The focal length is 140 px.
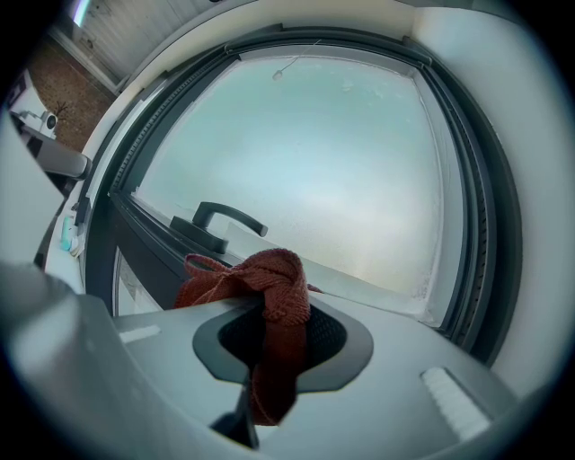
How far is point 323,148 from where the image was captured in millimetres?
215

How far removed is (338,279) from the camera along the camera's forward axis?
0.172m

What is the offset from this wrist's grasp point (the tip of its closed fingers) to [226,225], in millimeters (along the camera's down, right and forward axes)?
(-53, -92, 105)

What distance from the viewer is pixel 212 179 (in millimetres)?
239

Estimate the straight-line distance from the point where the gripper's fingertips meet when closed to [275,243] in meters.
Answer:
0.093

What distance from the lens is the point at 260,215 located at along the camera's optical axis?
0.678 feet

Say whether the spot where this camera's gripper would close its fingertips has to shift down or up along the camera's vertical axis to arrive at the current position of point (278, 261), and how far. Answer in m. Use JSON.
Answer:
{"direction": "up", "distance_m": 0.031}

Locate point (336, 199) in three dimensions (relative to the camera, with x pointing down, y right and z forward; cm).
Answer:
(-3.8, 7.3, 19.4)

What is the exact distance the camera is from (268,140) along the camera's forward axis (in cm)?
23.6

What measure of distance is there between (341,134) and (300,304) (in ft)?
0.906

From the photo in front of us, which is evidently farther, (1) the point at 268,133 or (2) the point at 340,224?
(1) the point at 268,133

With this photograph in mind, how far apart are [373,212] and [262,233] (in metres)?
0.162

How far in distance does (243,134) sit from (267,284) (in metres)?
0.301

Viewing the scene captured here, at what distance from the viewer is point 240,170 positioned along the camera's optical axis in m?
0.231

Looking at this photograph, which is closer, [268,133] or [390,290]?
[390,290]

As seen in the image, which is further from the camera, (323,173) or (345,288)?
(323,173)

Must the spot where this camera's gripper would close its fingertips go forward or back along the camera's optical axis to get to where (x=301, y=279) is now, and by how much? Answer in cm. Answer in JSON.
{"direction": "back", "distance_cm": 3.5}

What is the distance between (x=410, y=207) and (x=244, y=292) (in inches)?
10.04

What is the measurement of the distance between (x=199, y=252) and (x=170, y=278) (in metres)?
0.050

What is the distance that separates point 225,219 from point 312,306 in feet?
0.633

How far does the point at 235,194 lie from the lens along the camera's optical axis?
8.72 inches

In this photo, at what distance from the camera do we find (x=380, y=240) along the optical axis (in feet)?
0.571

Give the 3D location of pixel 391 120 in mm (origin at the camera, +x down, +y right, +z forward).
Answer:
(-228, 227, 208)

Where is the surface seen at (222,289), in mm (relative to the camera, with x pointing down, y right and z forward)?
(45, -45, 84)

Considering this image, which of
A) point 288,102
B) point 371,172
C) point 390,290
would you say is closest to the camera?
point 390,290

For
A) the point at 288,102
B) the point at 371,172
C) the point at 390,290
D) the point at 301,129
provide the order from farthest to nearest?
1. the point at 288,102
2. the point at 301,129
3. the point at 371,172
4. the point at 390,290

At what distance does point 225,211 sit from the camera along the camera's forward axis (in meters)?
0.174
